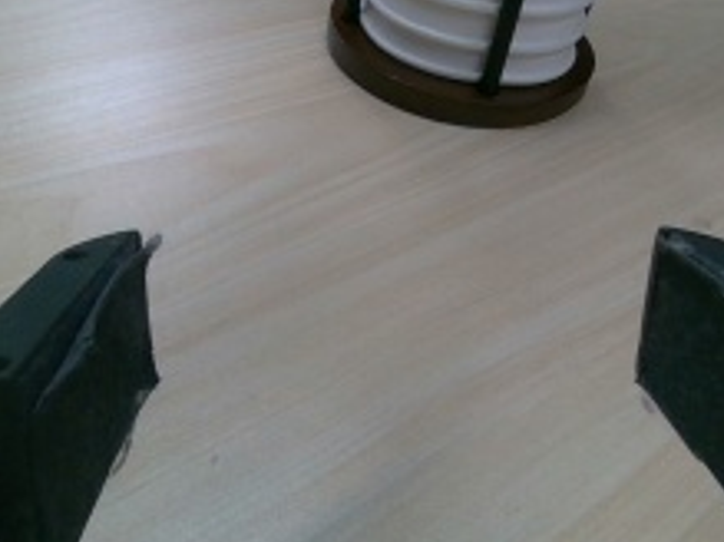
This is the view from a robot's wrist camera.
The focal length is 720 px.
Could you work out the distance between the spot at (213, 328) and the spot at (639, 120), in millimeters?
~190 mm
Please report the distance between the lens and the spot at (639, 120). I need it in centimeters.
~28.0 cm
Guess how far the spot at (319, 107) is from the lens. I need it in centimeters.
~25.4 cm
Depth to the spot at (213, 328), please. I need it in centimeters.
~18.1 cm
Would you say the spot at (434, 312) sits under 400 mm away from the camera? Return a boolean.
True
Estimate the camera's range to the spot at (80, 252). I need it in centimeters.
~8.9 cm
